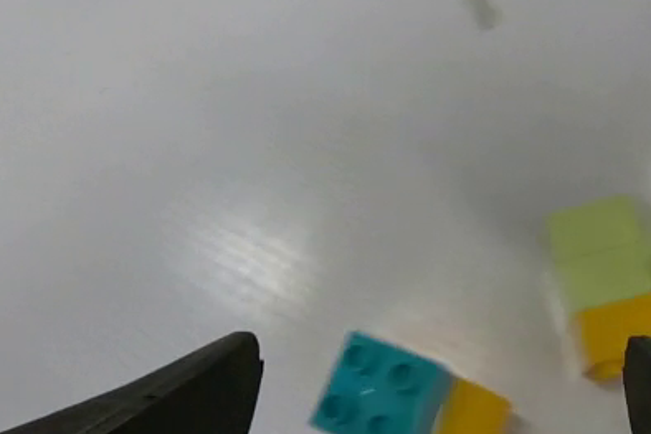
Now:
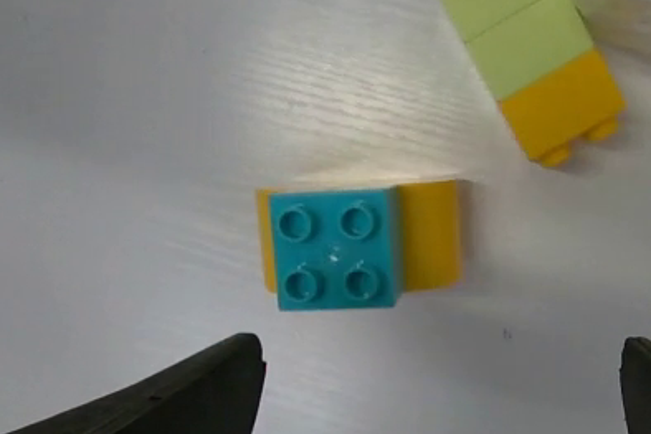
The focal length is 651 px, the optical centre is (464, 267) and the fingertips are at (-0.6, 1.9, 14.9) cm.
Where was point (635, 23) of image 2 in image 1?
out of view
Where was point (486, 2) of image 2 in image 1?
[581, 239]
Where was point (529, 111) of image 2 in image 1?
[595, 325]
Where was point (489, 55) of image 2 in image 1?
[574, 276]
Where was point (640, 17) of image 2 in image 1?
out of view
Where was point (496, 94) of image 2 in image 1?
[570, 309]
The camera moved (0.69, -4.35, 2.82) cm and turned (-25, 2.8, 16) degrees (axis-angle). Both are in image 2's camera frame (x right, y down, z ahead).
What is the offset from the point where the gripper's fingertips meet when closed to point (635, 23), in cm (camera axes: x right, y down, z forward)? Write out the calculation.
Match in image 1: out of view, so can't triangulate
Depth ≈ 16.0 cm
Right of the camera = (x - centre x) × depth / focal length = (635 - 464) × 16.0 / 651 = 4.2 cm
Down from the camera = (y - centre y) × depth / focal length = (23 - 267) × 16.0 / 651 = -6.0 cm
From the fingertips = (right, down, depth) - fingertips = (4.2, -6.0, 16.0) - (-0.6, 1.9, 14.9) = (4.8, -7.9, 1.1) cm
Between the fingers? no
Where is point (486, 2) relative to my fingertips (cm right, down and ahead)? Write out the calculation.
Match in image 1: (581, 239)
Lens distortion: small
With the camera's turn undone = (581, 239) rotated by (25, -2.8, -16) degrees = (505, -99)
Shift in y = -99 - 2 = -101 px
Pixels from centre = -99 - 267 = -366 px
Depth = (focal length × move down - pixels from centre × move ahead) / shift = (651 × (-4.35) - (-366) × 2.82) / (-101) = (-2831.85 - (-1032.12)) / (-101) = -1799.73 / (-101) = 17.8 cm
Right of the camera = (x - centre x) × depth / focal length = (486 - 464) × 17.8 / 651 = 0.6 cm
Down from the camera = (y - centre y) × depth / focal length = (2 - 267) × 17.8 / 651 = -7.2 cm
From the fingertips = (right, down, depth) - fingertips = (0.6, -7.2, 17.8) - (-0.6, 1.9, 14.9) = (1.2, -9.1, 2.9) cm
Between the fingers? no
